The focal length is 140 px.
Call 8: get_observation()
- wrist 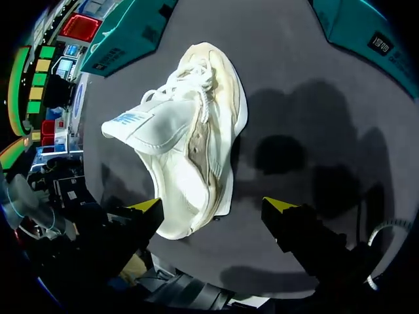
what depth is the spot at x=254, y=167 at Its depth is about 20.3 cm.
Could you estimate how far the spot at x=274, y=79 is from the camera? 18.0 cm, roughly.
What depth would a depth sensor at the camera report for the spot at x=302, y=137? Roughly 17.1 cm.
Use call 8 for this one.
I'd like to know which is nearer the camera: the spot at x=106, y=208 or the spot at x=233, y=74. It looks like the spot at x=233, y=74 is nearer.
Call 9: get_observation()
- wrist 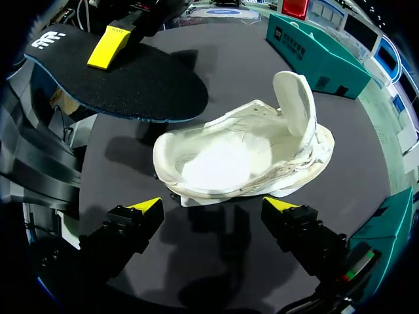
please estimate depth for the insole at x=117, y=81 Somewhere near 7.9 cm.
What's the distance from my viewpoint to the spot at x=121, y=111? Estimated at 7.9 cm.
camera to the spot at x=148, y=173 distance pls The depth is 22.5 cm.
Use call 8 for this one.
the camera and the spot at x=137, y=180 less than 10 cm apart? No
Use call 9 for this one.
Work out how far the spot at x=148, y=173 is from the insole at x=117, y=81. I get 17.7 cm.
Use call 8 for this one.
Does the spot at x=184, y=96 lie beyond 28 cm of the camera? No
